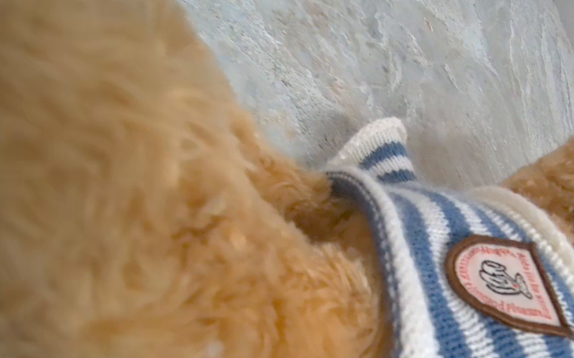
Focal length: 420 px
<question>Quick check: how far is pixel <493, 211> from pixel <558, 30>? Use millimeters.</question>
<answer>551 millimeters</answer>
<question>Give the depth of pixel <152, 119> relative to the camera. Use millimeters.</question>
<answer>73 millimeters</answer>
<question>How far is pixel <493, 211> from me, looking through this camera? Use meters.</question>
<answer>0.128 meters</answer>
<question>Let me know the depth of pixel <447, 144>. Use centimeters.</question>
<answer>30.4 centimeters</answer>
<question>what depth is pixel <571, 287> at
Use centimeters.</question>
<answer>10.7 centimeters</answer>
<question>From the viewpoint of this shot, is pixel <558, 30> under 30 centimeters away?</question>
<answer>No</answer>
